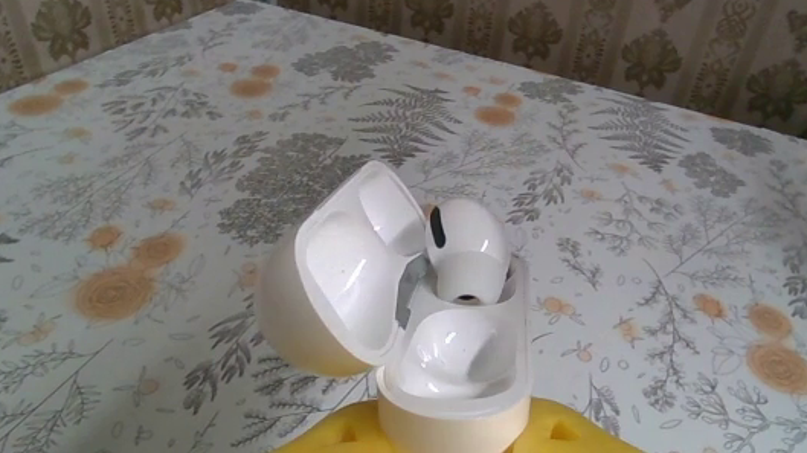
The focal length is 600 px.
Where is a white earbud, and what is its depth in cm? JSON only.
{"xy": [467, 244], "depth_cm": 10.3}
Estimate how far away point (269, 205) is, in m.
0.43
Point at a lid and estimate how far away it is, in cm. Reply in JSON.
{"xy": [334, 270], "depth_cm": 7.9}
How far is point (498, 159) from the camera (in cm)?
51.6
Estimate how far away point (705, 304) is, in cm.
39.3
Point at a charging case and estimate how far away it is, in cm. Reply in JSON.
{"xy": [348, 305], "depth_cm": 7.7}
